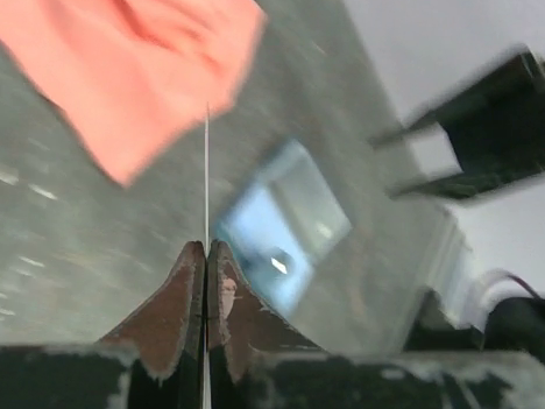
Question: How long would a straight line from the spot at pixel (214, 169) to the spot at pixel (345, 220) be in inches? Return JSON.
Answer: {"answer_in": 8.2}

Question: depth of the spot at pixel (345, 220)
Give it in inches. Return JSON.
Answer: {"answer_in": 22.7}

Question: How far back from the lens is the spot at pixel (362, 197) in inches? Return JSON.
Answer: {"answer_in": 24.7}

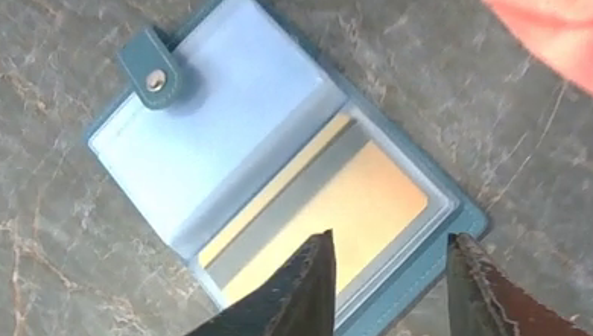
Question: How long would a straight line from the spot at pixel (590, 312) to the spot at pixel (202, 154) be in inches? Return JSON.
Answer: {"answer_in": 6.5}

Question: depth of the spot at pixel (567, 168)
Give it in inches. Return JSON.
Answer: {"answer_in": 9.5}

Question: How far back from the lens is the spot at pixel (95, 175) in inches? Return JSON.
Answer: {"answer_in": 12.3}

